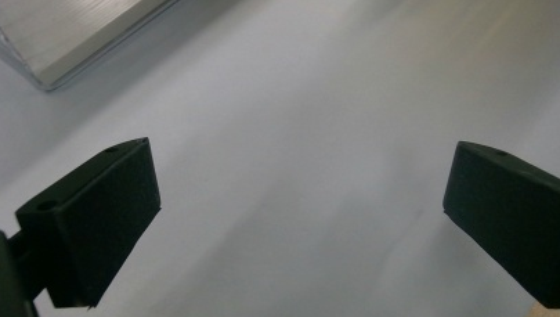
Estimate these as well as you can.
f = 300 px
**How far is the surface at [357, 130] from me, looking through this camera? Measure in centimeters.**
14.2 centimeters

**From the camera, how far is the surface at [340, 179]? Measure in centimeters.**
13.3 centimeters

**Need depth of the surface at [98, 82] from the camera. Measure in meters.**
0.187 meters

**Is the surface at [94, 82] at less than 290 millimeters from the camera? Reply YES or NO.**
YES

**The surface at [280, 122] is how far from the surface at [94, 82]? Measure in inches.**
5.0 inches

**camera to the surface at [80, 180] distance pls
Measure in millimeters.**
68 millimeters

